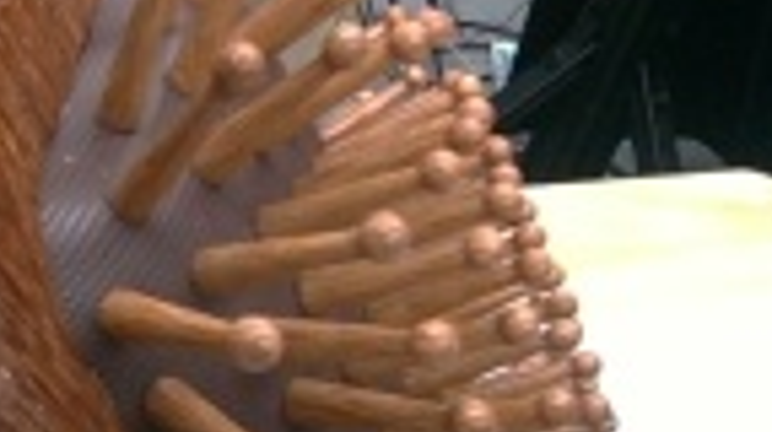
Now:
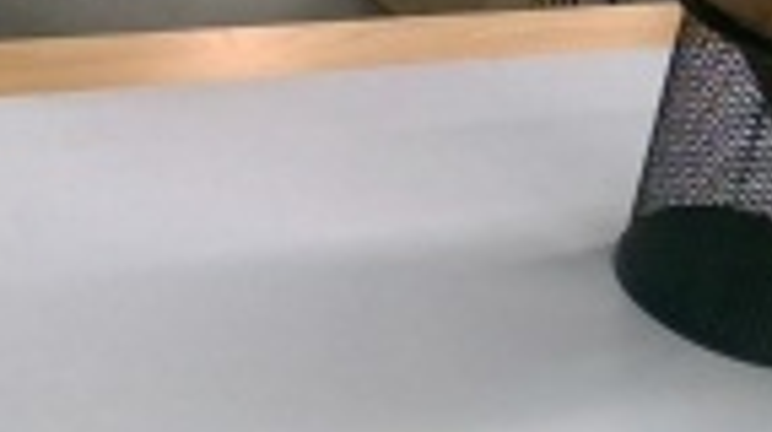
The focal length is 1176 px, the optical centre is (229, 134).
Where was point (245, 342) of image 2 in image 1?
out of view
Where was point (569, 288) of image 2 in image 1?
out of view
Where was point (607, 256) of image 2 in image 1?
out of view
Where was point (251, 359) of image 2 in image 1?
out of view
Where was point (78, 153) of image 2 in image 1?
out of view
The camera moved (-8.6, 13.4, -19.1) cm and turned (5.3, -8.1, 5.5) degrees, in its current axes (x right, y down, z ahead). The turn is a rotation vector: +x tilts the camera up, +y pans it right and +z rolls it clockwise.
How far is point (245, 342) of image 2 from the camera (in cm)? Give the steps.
In image 1: out of view, so can't triangulate
Depth by eye: about 33.0 cm
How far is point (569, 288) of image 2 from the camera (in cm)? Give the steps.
In image 1: out of view, so can't triangulate
Depth by eye: about 36.9 cm
